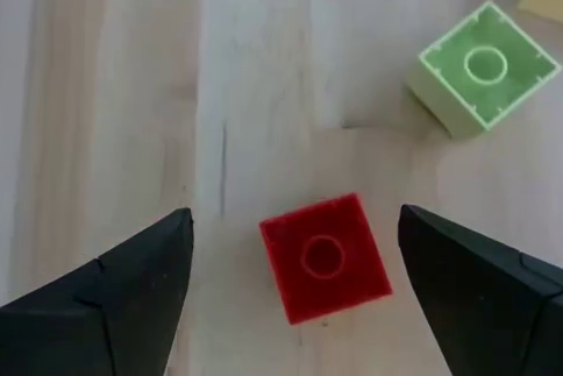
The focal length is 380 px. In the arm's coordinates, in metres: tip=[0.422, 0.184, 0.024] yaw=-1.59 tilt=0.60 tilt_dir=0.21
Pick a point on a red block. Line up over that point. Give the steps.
Red block: at (325, 256)
Going straight down, the gripper lands at: (306, 228)
Offset right in the picture ≈ 0.005 m
Offset up in the picture ≈ -0.009 m
Picture right, in the arm's axes = (cos(yaw), sin(yaw)) = (cos(-1.59), sin(-1.59)) = (-0.019, -1.000)
Picture up, in the arm's axes = (-sin(yaw), cos(yaw)) = (1.000, -0.019)
Move = offset right · picture right + offset up · picture up = 0.005 · (-0.019, -1.000) + (-0.009) · (1.000, -0.019) = (-0.009, -0.005) m
New position = tip + move = (0.422, 0.184) + (-0.009, -0.005) = (0.413, 0.179) m
Distance to move = √((-0.009)² + (-0.005)²) = 0.010 m
Lined up to begin with (within 0.02 m)? 0.010 < 0.02, so yes
